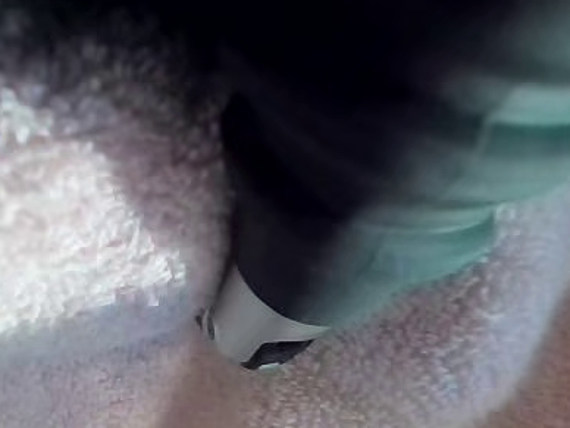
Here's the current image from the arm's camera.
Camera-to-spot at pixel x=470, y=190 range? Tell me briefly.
Estimated at 70 millimeters.
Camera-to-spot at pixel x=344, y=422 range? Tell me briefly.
Estimated at 105 millimeters.
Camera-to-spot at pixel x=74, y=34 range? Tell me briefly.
Estimated at 79 millimeters.
